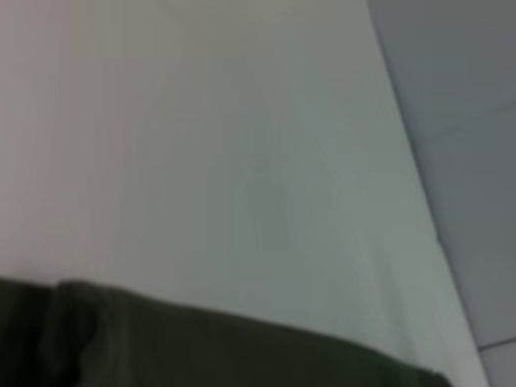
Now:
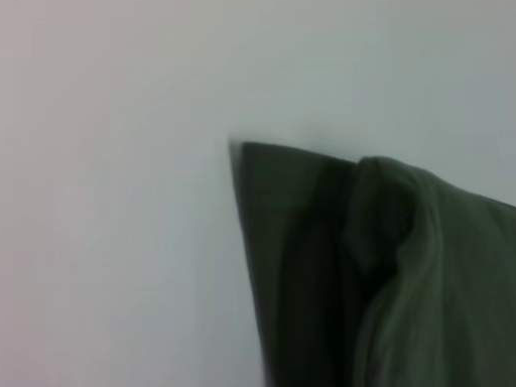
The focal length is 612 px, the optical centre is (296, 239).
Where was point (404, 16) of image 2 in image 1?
[111, 172]
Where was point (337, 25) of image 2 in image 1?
[43, 181]
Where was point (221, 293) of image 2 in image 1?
out of view
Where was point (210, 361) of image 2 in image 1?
out of view
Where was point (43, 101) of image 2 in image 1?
out of view
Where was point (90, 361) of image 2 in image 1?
out of view
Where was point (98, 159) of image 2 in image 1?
out of view
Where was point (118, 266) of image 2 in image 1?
out of view
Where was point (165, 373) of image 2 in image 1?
out of view
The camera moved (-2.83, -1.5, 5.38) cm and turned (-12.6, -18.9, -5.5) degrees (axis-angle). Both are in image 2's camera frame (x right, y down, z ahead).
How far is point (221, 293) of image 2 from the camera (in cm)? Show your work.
In image 1: out of view, so can't triangulate
Depth ≈ 17.7 cm
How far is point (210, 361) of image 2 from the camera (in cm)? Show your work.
In image 1: out of view, so can't triangulate
Depth ≈ 17.0 cm
